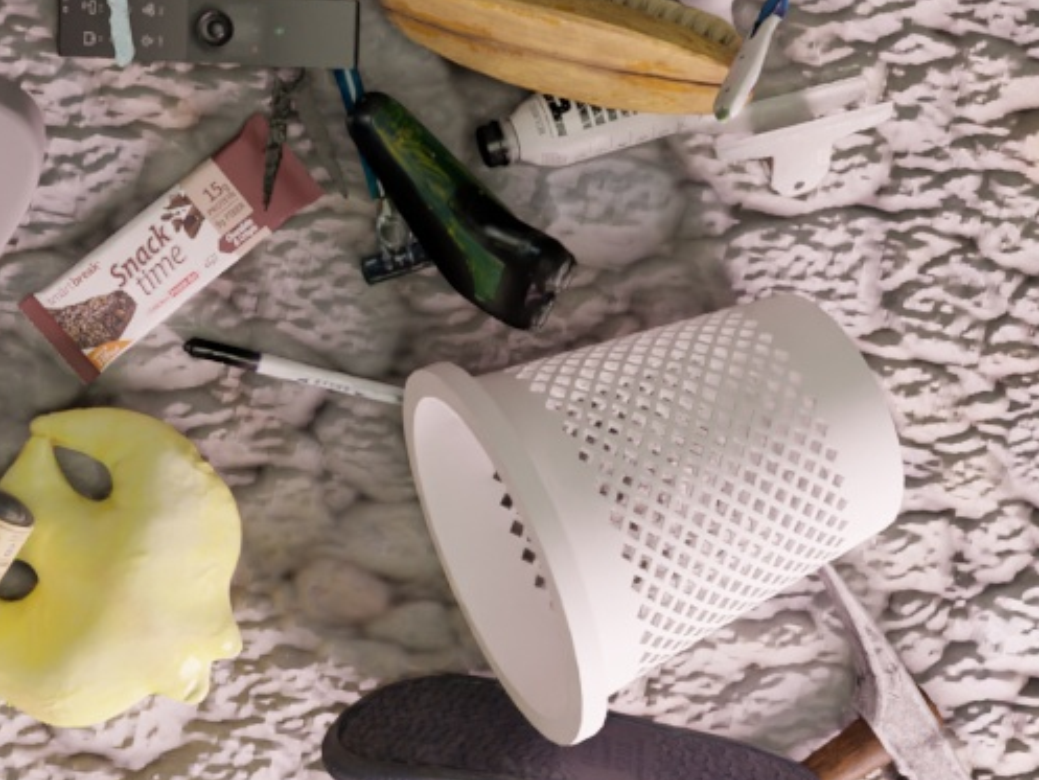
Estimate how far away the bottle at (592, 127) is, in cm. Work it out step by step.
Edges: (478, 127), (708, 127)
True size parallel to the image plane ≈ 12.0 cm
Apparent size = 708 − 478 = 230 px
Focal length ≈ 1920 px
Distance = focal length × true size ÷ apparent size = 1920 × 12.0 ÷ 230 = 100.2 cm
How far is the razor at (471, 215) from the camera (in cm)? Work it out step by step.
Edges: (346, 112), (557, 296)
True size parallel to the image plane ≈ 14.3 cm
Apparent size = √((557 − 346)² + (296 − 112)²) = 280 px
Distance = focal length × true size ÷ apparent size = 1920 × 14.3 ÷ 280 = 98.1 cm
